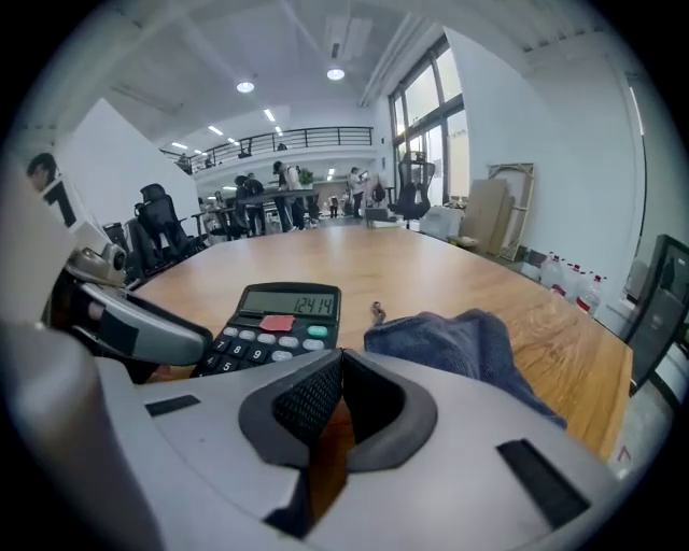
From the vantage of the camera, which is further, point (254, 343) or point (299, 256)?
point (299, 256)

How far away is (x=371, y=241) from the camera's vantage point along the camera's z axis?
52.5 cm

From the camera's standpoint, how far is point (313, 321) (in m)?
0.14

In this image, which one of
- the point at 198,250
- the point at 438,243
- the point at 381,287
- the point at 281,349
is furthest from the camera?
the point at 198,250

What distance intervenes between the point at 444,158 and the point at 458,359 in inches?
157.55

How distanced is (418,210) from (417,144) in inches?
120.34

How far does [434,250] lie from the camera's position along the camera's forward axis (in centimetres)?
40.9

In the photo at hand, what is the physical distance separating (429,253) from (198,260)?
79.3 centimetres

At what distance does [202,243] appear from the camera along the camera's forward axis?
5.288ft

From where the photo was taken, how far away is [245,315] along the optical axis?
0.482ft

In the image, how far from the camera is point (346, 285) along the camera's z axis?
266 mm

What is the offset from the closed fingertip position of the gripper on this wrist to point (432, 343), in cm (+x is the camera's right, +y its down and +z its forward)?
(7.4, 0.3, 0.5)

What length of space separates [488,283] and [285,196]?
1.47 metres

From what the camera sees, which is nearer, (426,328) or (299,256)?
(426,328)

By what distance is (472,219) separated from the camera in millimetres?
1884

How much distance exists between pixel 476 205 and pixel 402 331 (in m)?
2.64

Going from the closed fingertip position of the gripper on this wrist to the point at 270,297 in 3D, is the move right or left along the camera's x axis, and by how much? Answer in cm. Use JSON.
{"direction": "left", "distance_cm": 7.3}

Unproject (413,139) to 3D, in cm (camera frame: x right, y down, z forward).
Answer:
(183.3, -354.1, 343.5)

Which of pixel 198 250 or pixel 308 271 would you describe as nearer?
pixel 308 271

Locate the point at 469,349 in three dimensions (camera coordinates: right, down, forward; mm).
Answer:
(100, 63, 105)

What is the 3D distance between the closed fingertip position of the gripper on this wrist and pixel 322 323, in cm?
3.5

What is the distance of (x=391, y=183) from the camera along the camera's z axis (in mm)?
4955

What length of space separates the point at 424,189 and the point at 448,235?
76.6 centimetres

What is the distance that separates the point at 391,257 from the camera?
0.37 m

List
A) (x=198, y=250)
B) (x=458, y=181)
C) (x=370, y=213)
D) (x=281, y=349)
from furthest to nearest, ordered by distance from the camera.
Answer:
(x=458, y=181) > (x=198, y=250) > (x=370, y=213) > (x=281, y=349)

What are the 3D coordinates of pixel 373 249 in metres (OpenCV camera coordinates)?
(0.078, -0.063, 0.448)
